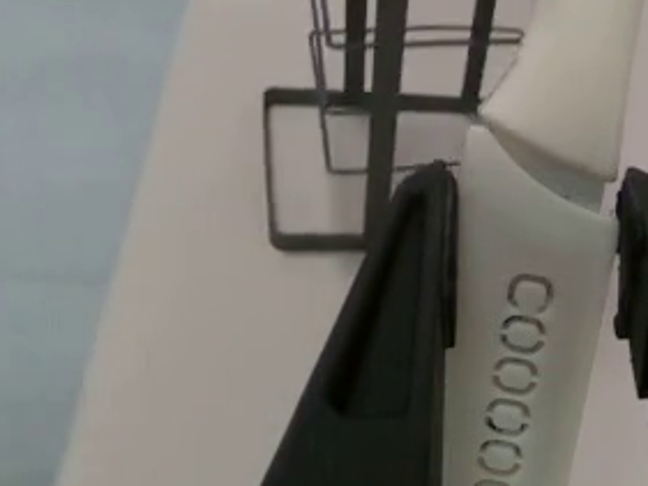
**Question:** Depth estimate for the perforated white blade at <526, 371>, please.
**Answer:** About 11.7 centimetres.

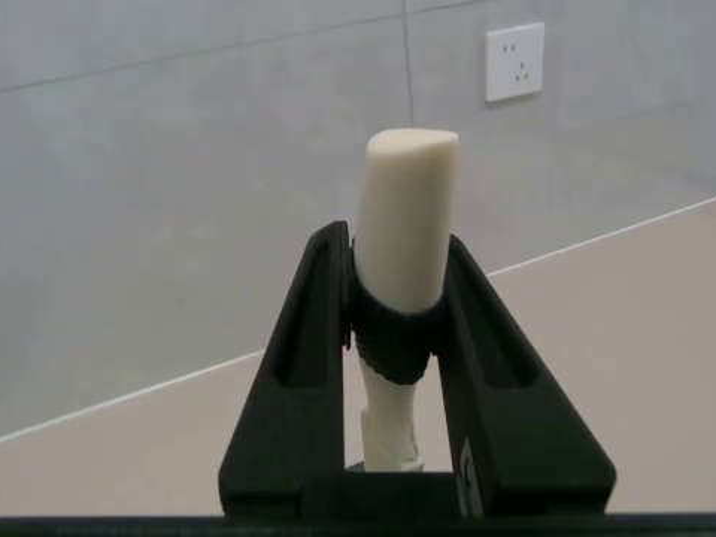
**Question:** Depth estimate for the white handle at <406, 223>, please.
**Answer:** About 8.6 centimetres.

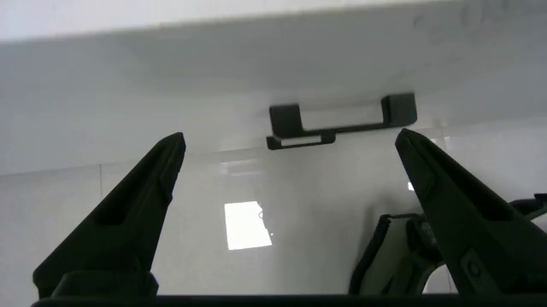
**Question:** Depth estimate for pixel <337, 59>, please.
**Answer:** About 13.7 centimetres.

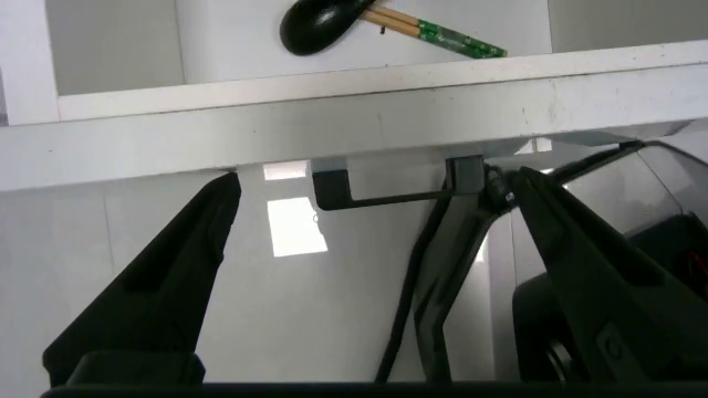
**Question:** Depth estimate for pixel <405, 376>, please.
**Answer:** About 73.4 centimetres.

